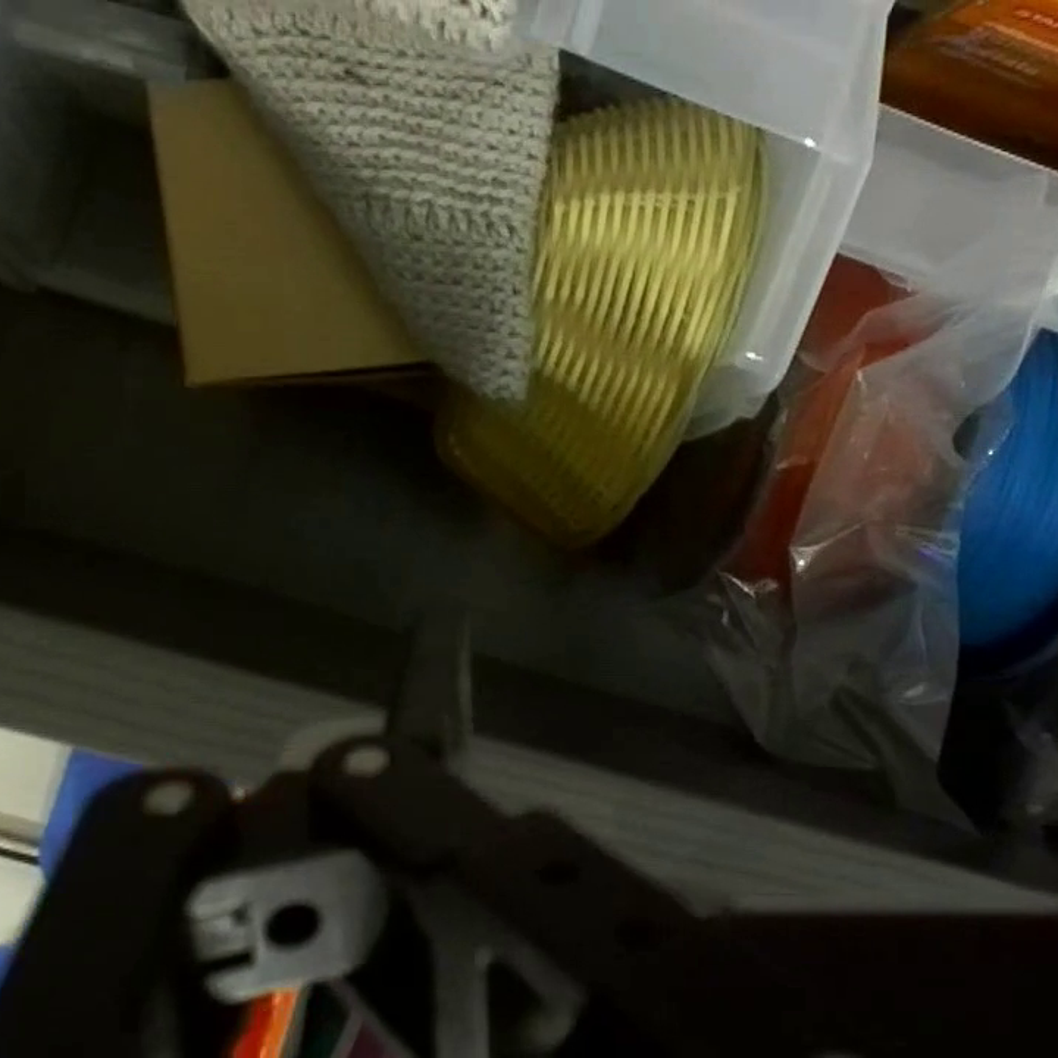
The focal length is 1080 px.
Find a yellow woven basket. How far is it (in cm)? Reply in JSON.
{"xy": [654, 181], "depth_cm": 33.7}
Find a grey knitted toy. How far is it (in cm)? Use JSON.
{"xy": [398, 85], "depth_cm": 32.9}
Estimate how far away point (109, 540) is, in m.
0.560
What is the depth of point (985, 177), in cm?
36.2
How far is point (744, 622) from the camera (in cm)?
43.0
